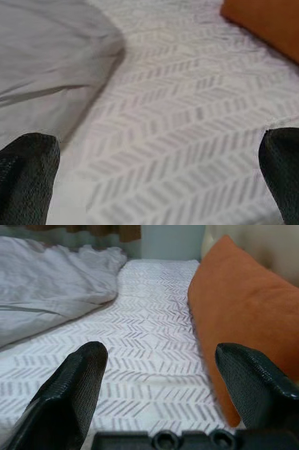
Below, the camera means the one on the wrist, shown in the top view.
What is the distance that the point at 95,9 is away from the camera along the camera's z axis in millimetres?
780

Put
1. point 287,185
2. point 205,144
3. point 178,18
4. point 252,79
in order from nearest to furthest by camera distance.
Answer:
point 287,185
point 205,144
point 252,79
point 178,18

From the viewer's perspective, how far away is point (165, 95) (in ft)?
1.83

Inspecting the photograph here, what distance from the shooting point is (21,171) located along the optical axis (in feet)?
0.23

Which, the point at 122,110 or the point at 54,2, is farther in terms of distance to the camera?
the point at 54,2

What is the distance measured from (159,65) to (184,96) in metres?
0.11

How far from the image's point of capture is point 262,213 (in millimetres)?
407

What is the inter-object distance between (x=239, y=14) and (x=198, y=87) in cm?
25.8

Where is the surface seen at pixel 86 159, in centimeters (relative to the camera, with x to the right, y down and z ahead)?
(-8.7, 6.5, 44.5)

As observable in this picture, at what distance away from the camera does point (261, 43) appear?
27.20 inches

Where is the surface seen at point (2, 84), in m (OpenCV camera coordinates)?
(-0.255, -0.047, 0.552)

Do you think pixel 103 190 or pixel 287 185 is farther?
pixel 103 190

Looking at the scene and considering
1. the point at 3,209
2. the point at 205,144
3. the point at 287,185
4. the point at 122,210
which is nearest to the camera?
the point at 3,209

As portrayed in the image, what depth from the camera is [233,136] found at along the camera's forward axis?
0.48 metres

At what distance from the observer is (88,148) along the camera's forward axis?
18.17 inches

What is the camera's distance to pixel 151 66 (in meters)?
0.63

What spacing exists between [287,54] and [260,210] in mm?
340

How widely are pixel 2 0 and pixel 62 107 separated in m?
0.51

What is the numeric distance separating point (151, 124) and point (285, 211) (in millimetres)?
417

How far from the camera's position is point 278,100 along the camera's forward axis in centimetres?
54.8

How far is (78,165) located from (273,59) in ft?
1.42

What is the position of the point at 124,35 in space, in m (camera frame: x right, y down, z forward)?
(-0.056, -0.172, 0.734)

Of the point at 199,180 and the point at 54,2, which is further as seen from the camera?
the point at 54,2
